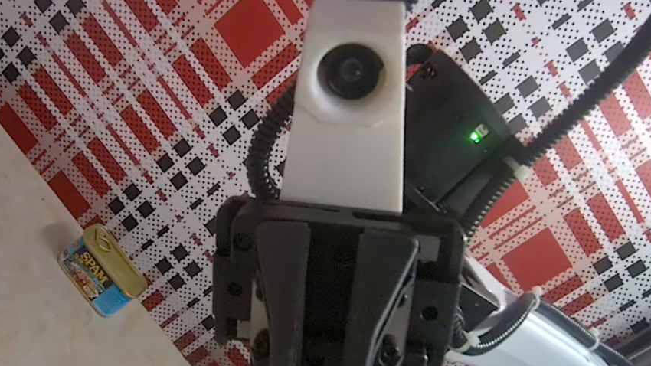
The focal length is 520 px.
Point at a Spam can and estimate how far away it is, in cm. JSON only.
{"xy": [100, 268], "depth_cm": 62.7}
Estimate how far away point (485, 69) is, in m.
0.67
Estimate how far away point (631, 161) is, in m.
0.68
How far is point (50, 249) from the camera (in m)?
0.63
